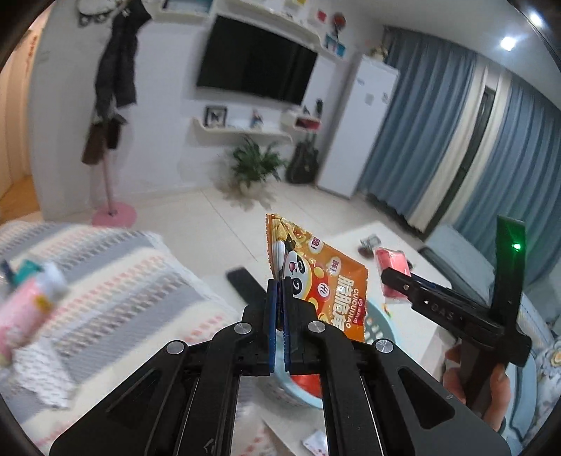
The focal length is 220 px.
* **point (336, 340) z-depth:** 0.07 meters.
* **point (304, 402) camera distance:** 0.23 meters.
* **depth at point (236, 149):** 1.85 meters.
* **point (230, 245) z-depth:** 1.41 meters.
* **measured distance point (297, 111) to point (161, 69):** 1.43 meters.
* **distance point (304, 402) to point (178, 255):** 1.18 meters.
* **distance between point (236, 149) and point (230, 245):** 0.95 meters.
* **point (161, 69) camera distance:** 1.00 meters.
